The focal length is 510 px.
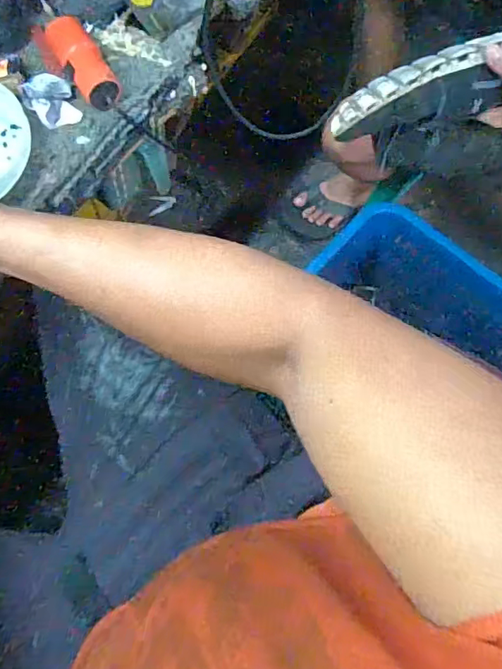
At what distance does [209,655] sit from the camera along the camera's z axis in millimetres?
349

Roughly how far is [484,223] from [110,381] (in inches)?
24.41

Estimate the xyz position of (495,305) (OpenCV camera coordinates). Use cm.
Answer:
(38.1, -5.9, 83.4)

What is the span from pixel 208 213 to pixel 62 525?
28.44 inches

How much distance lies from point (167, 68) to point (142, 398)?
36.4 centimetres

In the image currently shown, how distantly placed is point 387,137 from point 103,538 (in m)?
0.564

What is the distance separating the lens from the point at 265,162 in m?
1.053

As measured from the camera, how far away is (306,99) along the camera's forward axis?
3.073 feet

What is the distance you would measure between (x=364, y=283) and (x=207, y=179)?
395mm

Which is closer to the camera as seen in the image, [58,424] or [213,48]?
[58,424]

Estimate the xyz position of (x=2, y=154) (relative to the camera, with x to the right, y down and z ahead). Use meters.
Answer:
(-0.254, -0.185, 0.483)

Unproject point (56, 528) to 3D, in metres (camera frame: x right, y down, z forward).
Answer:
(-0.165, 0.151, 0.475)

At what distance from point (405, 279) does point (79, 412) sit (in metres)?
0.586

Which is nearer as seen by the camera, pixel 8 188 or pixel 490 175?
pixel 8 188

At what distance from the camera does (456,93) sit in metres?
0.598

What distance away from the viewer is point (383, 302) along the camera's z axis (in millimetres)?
898

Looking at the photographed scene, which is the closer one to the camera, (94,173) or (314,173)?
(94,173)

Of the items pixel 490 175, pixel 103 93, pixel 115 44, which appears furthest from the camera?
pixel 490 175

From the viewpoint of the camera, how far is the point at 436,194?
2.576ft

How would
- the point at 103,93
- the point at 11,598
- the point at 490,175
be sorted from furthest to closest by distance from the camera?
the point at 490,175 > the point at 103,93 > the point at 11,598

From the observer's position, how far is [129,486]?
50.0 centimetres

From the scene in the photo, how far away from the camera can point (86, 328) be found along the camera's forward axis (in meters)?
0.522

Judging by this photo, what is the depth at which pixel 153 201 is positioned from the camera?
1.006m
